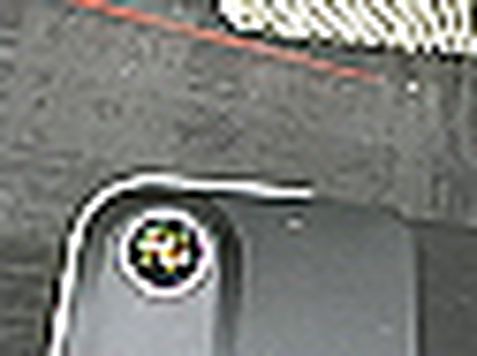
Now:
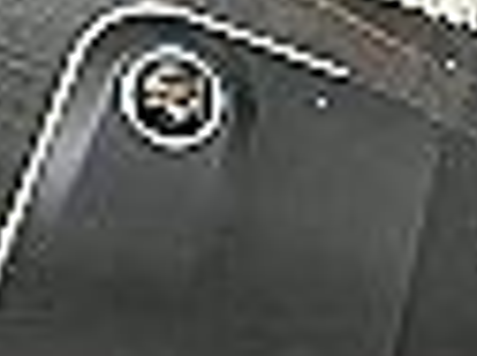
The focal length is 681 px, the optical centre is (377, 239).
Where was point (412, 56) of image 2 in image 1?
[383, 85]
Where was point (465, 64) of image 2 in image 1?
[428, 80]
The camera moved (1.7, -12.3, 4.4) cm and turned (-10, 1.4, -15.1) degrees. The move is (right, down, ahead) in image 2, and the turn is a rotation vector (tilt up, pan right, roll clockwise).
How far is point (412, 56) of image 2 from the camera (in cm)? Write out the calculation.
Same point in image 1: (383, 85)
Lens distortion: small
Corrected for the turn = (383, 85) rotated by (10, -1.4, 15.1) degrees = (425, -40)
Parallax in y = -40 - 56 = -96 px
Pixels from centre = -40 - 239 = -279 px
Depth = (focal length · move down - pixels from centre · move ahead) / parallax = (681 · (-12.3) - (-279) · 4.4) / (-96) = (-8376.3 - (-1227.6)) / (-96) = -7148.7 / (-96) = 74.5 cm
